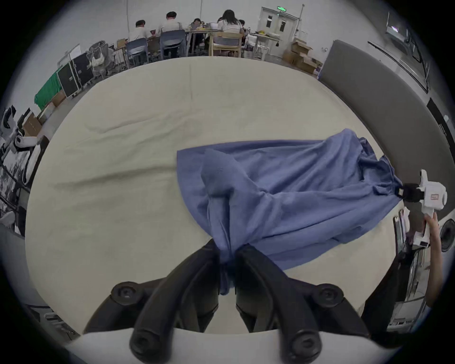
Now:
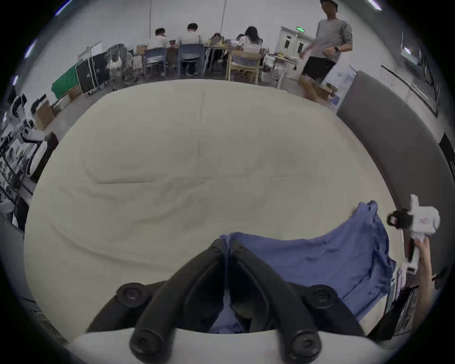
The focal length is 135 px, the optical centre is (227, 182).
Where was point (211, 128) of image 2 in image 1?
[201, 83]
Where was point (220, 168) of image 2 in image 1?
[211, 102]
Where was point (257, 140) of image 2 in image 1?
[240, 87]
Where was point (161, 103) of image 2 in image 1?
[154, 75]
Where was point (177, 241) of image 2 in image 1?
[180, 144]
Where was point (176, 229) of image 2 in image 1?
[179, 137]
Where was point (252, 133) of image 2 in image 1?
[235, 84]
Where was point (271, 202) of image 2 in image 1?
[256, 119]
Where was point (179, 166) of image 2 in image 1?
[178, 104]
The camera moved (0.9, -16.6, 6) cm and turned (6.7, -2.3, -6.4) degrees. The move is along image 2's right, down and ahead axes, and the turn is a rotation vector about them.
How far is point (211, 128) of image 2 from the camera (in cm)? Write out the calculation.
Match in image 1: (201, 83)
Lens distortion: too large to triangulate
Depth ≈ 41.0 cm
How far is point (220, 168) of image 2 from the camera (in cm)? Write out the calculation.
Match in image 1: (211, 102)
Lens distortion: too large to triangulate
Depth ≈ 32.4 cm
